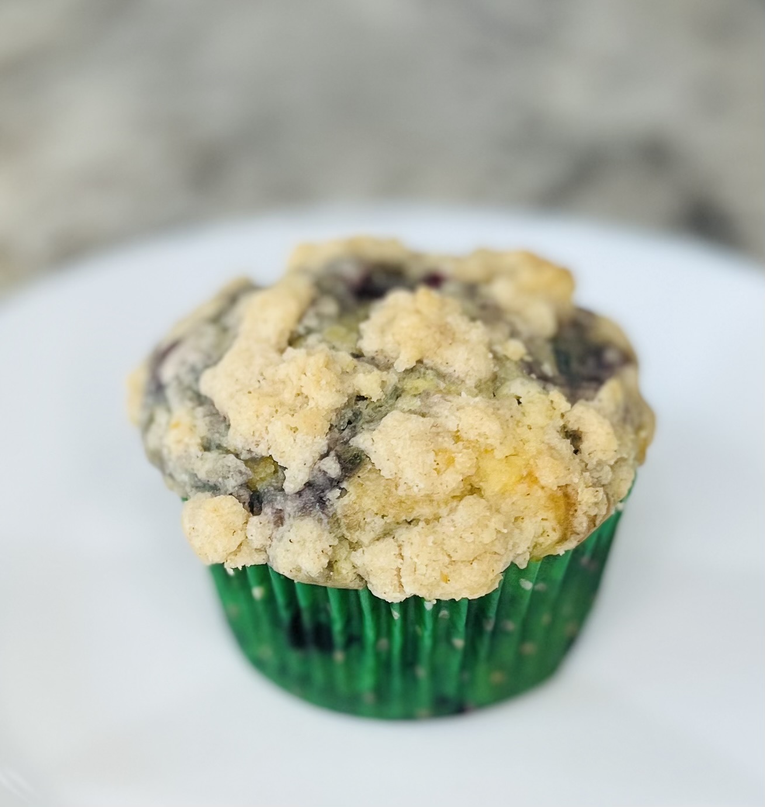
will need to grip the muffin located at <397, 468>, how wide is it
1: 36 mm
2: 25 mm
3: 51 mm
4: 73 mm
4
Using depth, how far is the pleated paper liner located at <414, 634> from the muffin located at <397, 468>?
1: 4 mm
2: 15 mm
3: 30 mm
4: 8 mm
3
